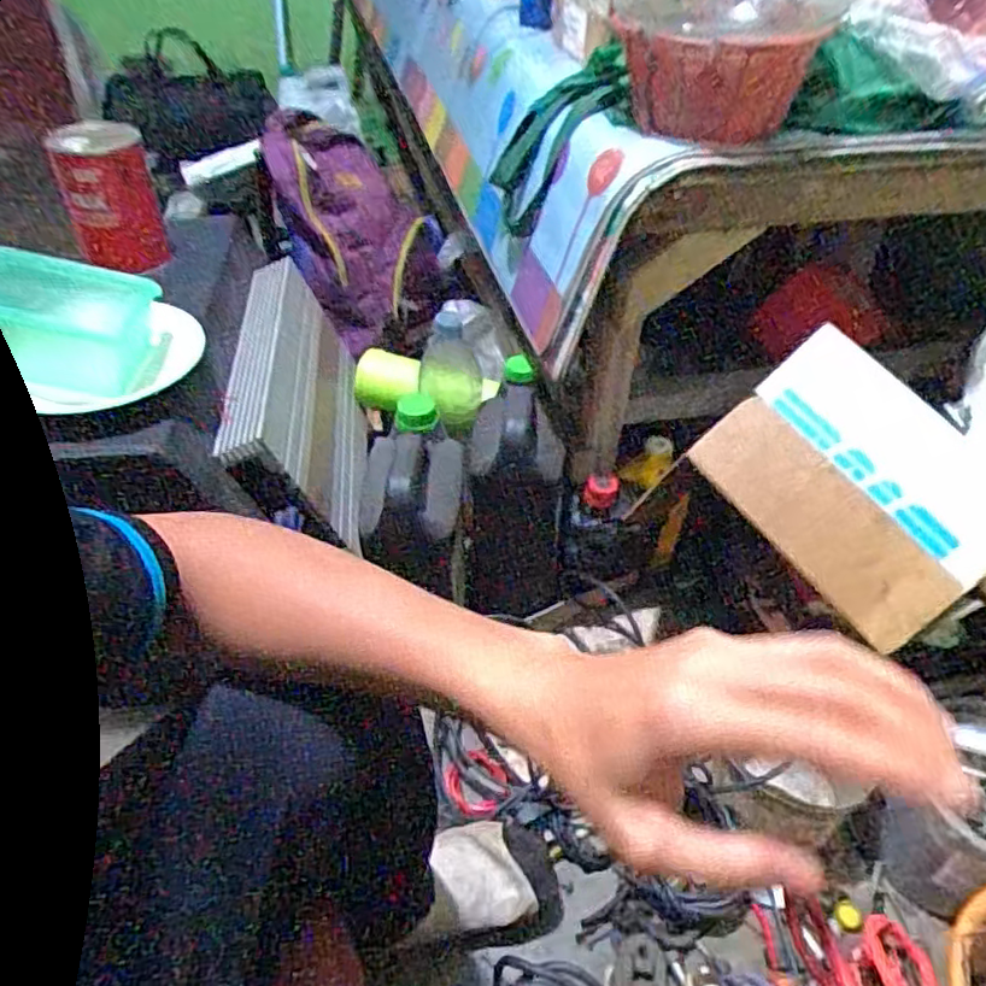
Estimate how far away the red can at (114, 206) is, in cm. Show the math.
Edges: (86, 120), (130, 272)
True size ≈ 18.9 cm
Size in pixels = √((130 - 86)² + (272 - 120)²) = 158 px
Focal length ≈ 740 px
Distance from the camera = focal length · true size / size in pixels = 740 · 18.9 / 158 = 88.5 cm
